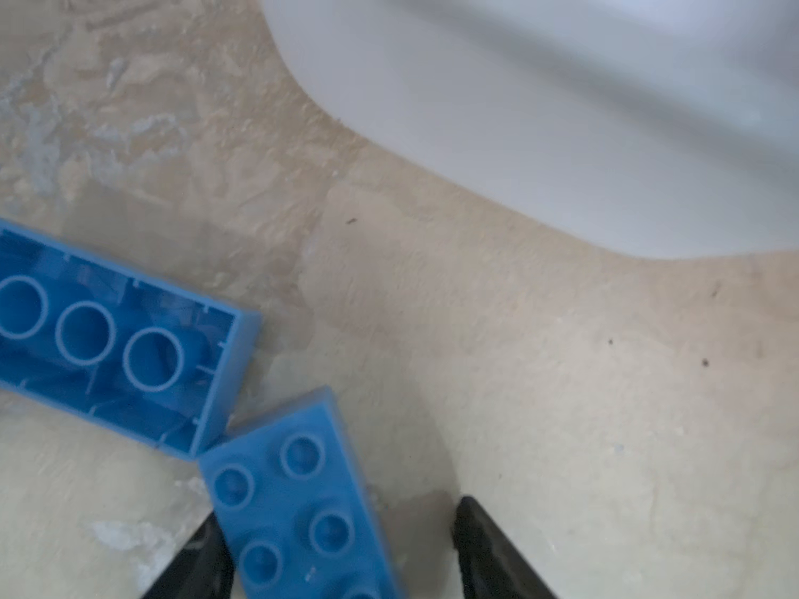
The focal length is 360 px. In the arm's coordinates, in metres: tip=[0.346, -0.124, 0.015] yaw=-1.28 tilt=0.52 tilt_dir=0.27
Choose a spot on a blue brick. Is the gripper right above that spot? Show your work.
Blue brick: at (283, 475)
Spot straight below the gripper: (343, 515)
Gap right in the picture ≈ -0.013 m
Gap up in the picture ≈ 0.016 m
Picture right, in the arm's axes = (cos(yaw), sin(yaw)) = (cos(-1.28), sin(-1.28)) = (0.287, -0.958)
Picture up, in the arm's axes = (-sin(yaw), cos(yaw)) = (0.958, 0.287)
Move = gap right × picture right + gap up × picture up = -0.013 × (0.287, -0.958) + 0.016 × (0.958, 0.287) = (0.012, 0.017) m
New position = tip + move = (0.346, -0.124) + (0.012, 0.017) = (0.358, -0.107) m
Distance to move = √(0.012² + 0.017²) = 0.021 m
Lined up (within 0.02 m)? 0.021 ≥ 0.02, so no
